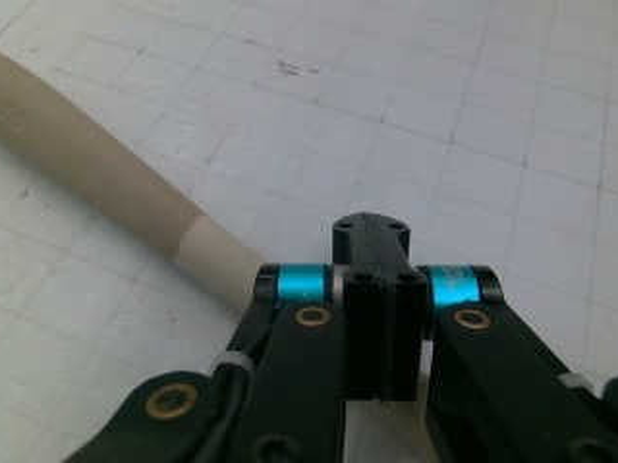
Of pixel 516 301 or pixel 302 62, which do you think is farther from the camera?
pixel 302 62

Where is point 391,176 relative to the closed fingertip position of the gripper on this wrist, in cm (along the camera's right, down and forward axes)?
(1.2, -2.5, 1.9)

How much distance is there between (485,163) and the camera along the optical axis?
0.133m

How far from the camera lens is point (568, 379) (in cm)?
5.9

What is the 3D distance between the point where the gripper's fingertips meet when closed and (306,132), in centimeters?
5.1

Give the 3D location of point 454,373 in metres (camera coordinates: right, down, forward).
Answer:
(0.022, 0.022, 0.063)

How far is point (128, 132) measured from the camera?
0.466 feet

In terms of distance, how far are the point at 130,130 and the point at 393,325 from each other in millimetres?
113

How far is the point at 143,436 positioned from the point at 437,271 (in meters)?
0.058

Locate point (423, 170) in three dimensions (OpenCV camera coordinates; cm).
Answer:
(3.7, -1.9, 13.2)

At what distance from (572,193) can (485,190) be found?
27 millimetres

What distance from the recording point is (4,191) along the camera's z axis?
0.133m

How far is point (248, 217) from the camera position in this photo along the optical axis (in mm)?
126

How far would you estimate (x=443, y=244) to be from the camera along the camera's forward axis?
0.121 meters

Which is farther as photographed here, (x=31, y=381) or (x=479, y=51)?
(x=479, y=51)

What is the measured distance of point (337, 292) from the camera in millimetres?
80

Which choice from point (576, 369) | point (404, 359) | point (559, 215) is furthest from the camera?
point (559, 215)

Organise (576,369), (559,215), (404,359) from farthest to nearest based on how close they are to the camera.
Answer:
1. (559,215)
2. (576,369)
3. (404,359)

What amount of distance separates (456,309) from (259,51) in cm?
12.7

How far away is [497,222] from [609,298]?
3.6 cm

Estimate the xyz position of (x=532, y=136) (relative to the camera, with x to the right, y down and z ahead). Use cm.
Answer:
(7.5, -3.2, 13.8)

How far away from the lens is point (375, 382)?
0.078 meters

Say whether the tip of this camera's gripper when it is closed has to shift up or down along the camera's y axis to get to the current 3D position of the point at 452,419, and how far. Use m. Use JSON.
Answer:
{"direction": "down", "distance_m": 0.024}

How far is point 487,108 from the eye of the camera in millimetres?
143

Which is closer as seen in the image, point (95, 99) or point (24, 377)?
point (24, 377)

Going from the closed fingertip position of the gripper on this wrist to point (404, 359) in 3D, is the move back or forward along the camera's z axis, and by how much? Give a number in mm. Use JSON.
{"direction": "back", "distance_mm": 36}

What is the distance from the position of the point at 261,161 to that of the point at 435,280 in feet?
0.246
